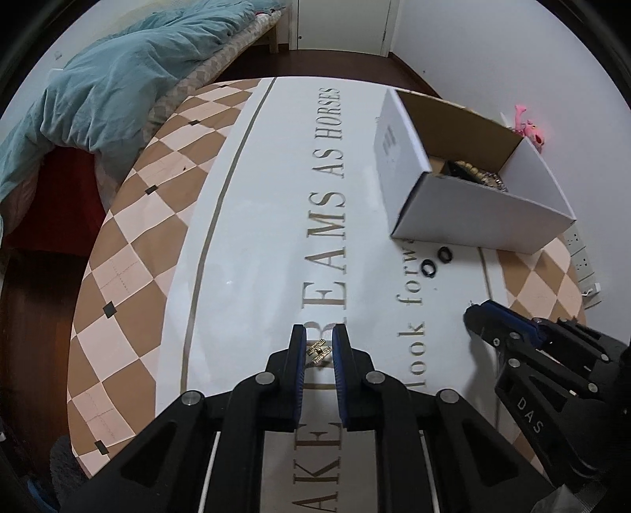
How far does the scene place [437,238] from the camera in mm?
173

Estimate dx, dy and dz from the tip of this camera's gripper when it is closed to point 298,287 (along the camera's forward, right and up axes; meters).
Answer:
(0.027, -0.012, 0.022)

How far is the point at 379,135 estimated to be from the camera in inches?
7.78

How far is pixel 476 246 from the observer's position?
18.1cm

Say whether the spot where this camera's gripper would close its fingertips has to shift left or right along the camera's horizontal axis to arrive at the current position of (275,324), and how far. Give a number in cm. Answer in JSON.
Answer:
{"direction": "left", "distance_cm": 2.6}

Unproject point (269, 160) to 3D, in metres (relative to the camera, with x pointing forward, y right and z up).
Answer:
(0.207, -0.044, 0.100)

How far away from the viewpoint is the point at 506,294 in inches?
6.43

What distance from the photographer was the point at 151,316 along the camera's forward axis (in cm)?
14.2

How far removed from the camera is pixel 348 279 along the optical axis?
162mm

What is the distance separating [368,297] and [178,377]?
13.7 centimetres

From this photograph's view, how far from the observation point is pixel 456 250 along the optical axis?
178mm

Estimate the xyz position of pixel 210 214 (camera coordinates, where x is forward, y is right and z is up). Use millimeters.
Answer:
(179, -86, 43)

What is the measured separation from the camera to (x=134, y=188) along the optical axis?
0.190 m

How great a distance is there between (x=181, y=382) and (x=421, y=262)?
18.8cm

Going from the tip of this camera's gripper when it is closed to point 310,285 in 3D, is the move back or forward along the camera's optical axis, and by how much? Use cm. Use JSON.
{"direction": "forward", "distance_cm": 2.9}

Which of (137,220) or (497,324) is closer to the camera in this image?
(497,324)

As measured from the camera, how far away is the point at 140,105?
213 mm

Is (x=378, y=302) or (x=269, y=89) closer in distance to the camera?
(x=378, y=302)

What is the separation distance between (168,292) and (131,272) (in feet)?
0.149

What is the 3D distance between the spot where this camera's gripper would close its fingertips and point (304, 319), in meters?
0.021

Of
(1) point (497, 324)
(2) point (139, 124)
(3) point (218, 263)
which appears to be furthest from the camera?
(2) point (139, 124)

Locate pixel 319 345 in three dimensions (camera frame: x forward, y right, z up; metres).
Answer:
(0.143, 0.001, -0.047)

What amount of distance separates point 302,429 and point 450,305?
13.2 centimetres

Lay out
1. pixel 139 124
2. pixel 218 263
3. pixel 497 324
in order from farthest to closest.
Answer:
pixel 139 124 → pixel 218 263 → pixel 497 324

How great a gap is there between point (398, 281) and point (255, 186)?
13.8cm

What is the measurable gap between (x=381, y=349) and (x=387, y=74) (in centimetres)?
198.6

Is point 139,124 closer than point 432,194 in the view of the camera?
No
